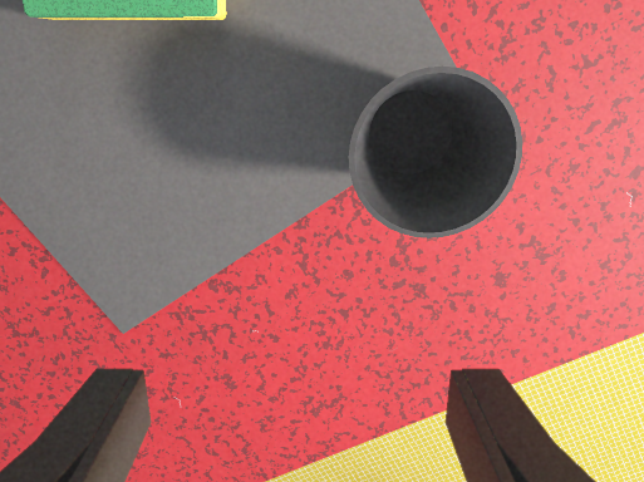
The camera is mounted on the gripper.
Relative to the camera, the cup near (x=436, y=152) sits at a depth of 35 centimeters.
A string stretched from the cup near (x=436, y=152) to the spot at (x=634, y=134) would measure 13 centimeters.
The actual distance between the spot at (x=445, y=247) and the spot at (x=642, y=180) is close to 14 centimeters.
